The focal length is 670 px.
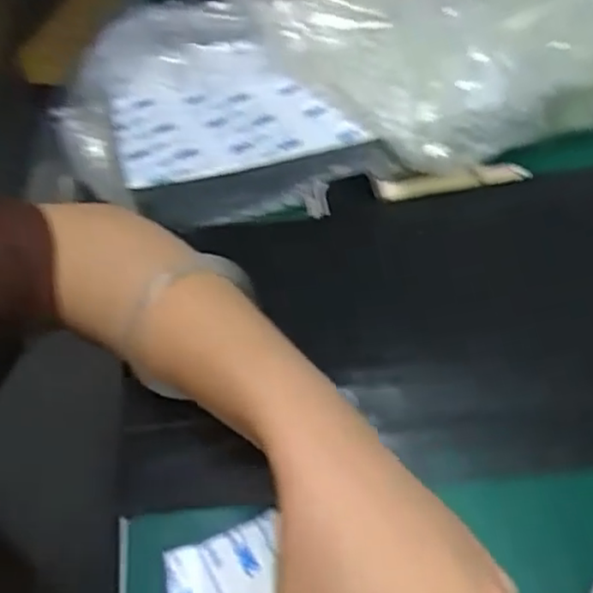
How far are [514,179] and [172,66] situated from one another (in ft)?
0.72

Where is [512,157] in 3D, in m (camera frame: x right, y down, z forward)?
(0.128, -0.083, 0.390)

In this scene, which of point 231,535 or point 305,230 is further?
point 305,230

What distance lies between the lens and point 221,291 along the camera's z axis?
27.9cm

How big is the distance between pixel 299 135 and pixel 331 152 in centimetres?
2.2

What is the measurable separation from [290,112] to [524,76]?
140 mm

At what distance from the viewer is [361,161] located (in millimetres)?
384

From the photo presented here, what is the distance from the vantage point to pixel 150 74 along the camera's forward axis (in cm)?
40.9

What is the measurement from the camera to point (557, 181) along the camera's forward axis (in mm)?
396

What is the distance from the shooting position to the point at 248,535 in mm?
283

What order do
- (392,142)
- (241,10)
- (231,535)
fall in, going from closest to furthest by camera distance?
(231,535) < (392,142) < (241,10)

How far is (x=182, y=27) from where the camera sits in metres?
0.43

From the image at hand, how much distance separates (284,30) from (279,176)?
9.9 centimetres

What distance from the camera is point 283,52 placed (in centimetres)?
40.7

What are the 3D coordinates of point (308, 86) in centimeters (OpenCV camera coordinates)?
(0.8, -12.7, 40.3)

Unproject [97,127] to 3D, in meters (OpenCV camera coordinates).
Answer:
(-0.123, -0.105, 0.417)

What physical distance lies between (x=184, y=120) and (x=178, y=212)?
60 millimetres

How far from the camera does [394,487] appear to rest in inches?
8.00

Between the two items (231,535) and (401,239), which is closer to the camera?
(231,535)

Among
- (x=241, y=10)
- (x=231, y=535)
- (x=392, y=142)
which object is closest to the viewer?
(x=231, y=535)

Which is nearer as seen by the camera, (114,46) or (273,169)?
(273,169)

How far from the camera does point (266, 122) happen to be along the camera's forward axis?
0.40m

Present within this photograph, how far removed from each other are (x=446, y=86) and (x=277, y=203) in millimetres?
119
